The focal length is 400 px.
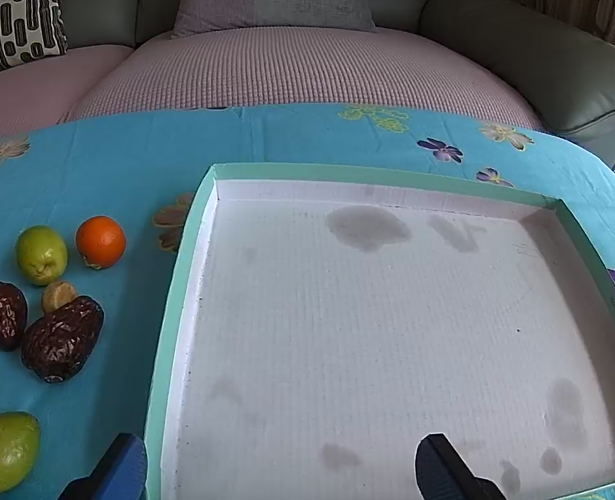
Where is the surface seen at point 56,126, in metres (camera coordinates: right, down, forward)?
(-0.299, -0.168, 0.411)

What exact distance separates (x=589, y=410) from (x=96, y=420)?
0.289 meters

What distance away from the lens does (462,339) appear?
0.733 ft

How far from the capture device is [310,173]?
29.4 centimetres

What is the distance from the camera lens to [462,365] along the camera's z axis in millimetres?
210

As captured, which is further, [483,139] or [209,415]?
[483,139]

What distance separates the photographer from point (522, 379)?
20.6 cm

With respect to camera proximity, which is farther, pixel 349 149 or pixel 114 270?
pixel 349 149

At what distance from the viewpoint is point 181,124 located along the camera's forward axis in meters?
0.404

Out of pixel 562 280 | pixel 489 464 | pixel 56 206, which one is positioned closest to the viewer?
pixel 489 464

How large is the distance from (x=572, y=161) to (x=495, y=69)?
331 millimetres

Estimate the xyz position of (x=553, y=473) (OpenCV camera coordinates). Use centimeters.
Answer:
(13.9, 11.2, 16.3)

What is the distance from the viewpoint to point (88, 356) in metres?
0.198

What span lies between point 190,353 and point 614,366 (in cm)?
28.5

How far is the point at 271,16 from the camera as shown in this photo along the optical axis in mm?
723

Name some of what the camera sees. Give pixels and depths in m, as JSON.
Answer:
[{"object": "empty teal box", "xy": [176, 301], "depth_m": 0.197}, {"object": "big date", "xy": [61, 339], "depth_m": 0.180}]

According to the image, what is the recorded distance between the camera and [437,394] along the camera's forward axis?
196mm

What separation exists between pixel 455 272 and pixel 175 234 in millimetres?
199
